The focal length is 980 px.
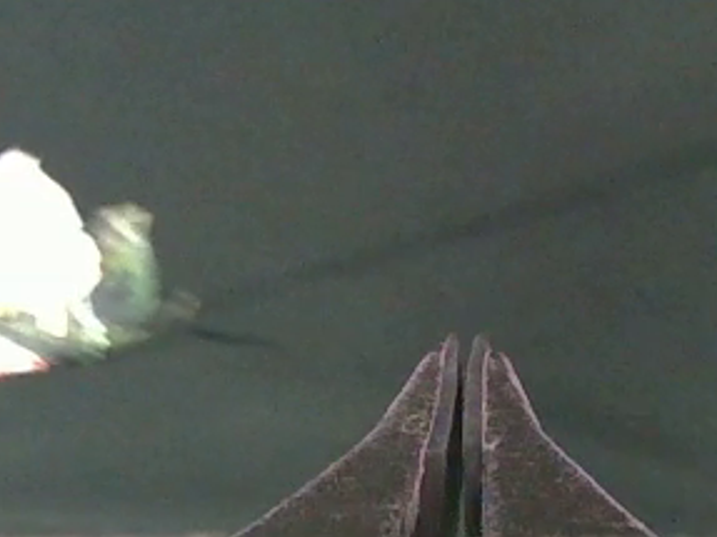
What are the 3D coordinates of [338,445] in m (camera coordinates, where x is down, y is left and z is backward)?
(0.057, 0.006, -0.322)

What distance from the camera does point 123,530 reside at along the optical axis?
14.81 inches

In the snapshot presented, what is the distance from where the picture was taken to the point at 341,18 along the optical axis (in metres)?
0.28

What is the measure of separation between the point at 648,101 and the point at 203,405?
182 millimetres

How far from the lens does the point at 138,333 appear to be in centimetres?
34.6

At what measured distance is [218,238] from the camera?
31.9 cm

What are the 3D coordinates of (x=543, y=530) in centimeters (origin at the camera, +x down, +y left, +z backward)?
(2.2, -1.6, -8.2)

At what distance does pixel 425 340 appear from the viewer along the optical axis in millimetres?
296

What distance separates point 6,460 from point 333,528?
1.112 feet

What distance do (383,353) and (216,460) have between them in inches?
3.17

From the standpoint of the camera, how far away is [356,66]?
0.920 ft

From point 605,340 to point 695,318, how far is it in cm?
2.6

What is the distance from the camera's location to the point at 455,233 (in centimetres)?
28.1

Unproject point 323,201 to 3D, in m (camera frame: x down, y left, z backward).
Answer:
(-0.020, 0.010, -0.298)

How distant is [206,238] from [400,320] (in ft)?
0.23

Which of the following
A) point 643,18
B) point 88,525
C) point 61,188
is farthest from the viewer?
point 88,525

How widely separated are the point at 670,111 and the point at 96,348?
21.5cm

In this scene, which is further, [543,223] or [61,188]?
[61,188]

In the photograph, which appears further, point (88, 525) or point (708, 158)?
point (88, 525)

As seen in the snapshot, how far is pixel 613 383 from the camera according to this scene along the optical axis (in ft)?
0.89

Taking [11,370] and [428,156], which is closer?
[428,156]

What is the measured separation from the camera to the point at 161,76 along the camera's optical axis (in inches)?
12.25

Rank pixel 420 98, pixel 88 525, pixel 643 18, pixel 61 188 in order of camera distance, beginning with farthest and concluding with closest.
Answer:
pixel 88 525, pixel 61 188, pixel 420 98, pixel 643 18
